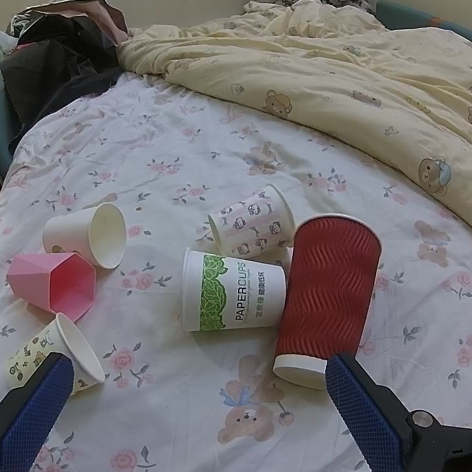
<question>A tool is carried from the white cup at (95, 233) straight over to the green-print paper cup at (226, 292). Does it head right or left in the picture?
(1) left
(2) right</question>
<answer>2</answer>
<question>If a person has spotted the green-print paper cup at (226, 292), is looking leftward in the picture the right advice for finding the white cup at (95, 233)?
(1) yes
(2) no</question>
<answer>1</answer>
